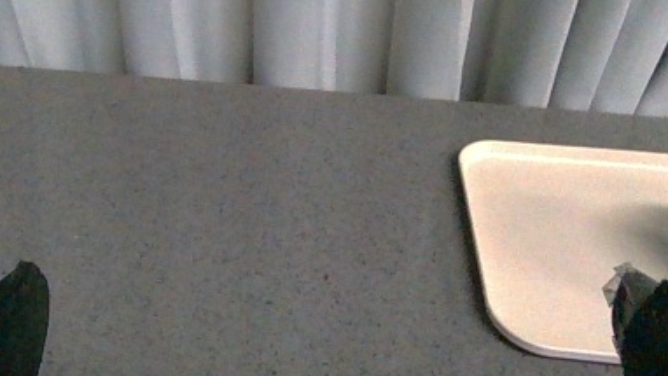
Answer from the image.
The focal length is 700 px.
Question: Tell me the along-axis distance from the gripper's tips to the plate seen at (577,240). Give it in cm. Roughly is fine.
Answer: ~31 cm

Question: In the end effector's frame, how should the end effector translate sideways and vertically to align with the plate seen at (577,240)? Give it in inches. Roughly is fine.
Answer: 8 in right and 9 in down

